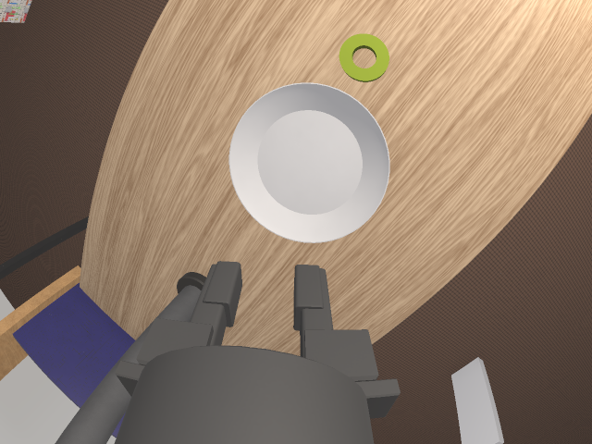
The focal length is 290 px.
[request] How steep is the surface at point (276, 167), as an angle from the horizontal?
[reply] Roughly 0°
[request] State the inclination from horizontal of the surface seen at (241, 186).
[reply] Roughly 33°
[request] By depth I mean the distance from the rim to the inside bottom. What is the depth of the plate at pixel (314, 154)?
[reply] Roughly 0.02 m
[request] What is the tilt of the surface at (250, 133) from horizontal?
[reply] Roughly 30°
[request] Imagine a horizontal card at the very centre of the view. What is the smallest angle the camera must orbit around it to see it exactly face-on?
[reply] Roughly 26°
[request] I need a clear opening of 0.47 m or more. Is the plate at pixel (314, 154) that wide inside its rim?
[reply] No
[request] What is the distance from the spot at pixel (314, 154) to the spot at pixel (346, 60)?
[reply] Roughly 0.14 m
